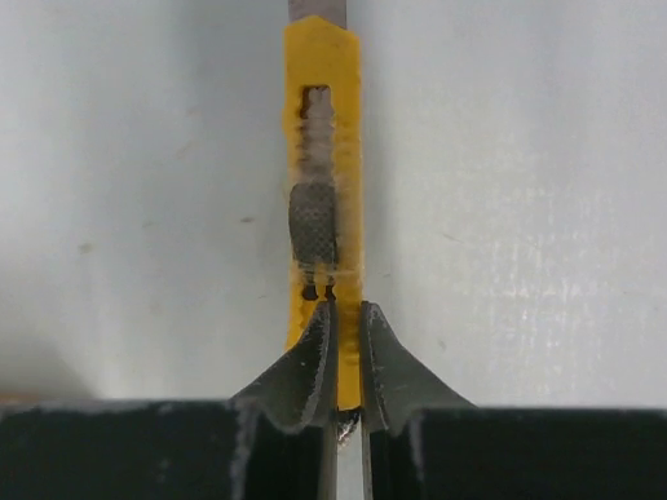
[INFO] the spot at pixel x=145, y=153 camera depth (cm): 19.2
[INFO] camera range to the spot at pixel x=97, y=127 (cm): 19.3
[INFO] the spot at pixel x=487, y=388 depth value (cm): 19.1
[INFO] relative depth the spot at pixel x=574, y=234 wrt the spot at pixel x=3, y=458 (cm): 14.0
